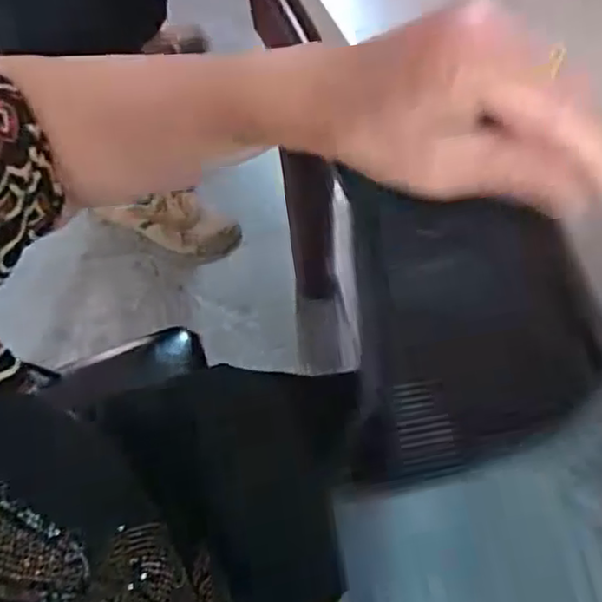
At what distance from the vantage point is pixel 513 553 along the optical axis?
0.20 metres

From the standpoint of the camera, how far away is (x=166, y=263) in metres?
1.25

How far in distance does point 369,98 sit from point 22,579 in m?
0.23

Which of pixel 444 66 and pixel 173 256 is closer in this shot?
pixel 444 66

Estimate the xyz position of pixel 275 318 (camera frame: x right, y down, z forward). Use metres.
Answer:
(-0.034, 0.018, 1.175)

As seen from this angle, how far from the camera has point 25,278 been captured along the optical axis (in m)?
1.18

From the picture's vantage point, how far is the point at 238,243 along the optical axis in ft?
4.12

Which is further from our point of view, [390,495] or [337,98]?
[337,98]

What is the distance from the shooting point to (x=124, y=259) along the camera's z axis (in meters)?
1.24

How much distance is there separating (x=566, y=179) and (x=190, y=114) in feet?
0.56

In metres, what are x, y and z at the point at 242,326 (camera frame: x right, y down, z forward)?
(-0.092, 0.031, 1.179)

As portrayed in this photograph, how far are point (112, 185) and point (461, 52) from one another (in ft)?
0.73

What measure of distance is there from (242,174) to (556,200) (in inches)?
44.03

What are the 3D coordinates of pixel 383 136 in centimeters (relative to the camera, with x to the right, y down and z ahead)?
(3.1, -6.2, 22.5)

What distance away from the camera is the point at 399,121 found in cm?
21.9

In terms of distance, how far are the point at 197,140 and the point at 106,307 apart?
3.046 feet

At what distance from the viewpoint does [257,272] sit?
1204 mm

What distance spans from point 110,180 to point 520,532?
26.5cm

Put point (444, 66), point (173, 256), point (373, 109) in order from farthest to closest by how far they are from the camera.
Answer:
1. point (173, 256)
2. point (373, 109)
3. point (444, 66)

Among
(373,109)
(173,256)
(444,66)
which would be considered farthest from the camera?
(173,256)

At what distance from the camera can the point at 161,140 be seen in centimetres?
31.2

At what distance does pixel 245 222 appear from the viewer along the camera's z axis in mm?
1328
